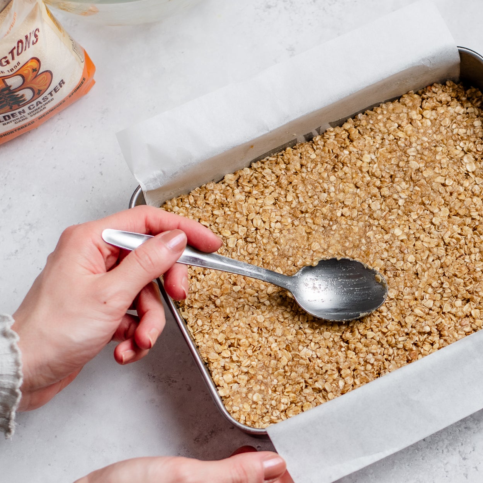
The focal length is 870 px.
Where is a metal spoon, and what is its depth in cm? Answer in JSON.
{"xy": [305, 285], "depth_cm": 58.0}
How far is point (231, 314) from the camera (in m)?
0.588
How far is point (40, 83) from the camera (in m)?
0.606
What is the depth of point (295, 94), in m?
0.603
